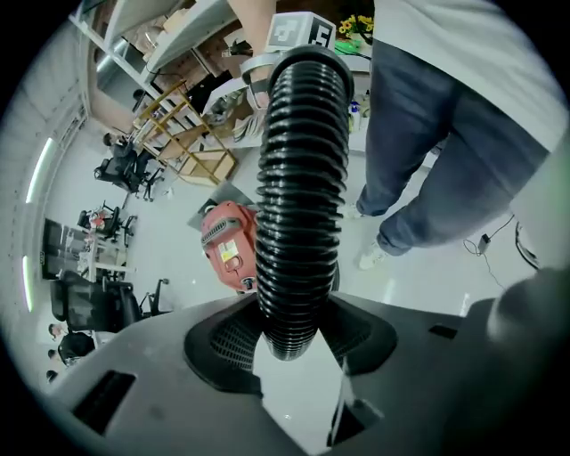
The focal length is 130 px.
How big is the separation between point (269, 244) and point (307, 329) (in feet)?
0.199

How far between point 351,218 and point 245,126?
1006 mm

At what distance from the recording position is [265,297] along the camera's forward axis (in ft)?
0.230

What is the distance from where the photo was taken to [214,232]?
13.88 inches

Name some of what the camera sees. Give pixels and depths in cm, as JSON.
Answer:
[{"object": "hose", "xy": [303, 195], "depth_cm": 5.8}]

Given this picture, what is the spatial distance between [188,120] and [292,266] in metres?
1.388

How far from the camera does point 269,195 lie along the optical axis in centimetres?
6.1

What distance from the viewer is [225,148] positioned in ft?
2.999

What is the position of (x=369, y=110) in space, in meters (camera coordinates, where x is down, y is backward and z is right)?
(-0.671, -0.568, 0.461)

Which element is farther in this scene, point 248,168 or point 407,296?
point 248,168

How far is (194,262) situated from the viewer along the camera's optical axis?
970mm

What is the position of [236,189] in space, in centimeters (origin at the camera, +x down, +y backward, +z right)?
(-16.5, -55.8, -23.0)

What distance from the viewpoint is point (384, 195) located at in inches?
17.12

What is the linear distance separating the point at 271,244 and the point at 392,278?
774 mm

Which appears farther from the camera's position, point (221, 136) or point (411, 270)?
point (221, 136)

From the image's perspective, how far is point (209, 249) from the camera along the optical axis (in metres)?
0.394

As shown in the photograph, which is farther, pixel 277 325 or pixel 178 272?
pixel 178 272

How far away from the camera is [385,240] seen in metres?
0.495
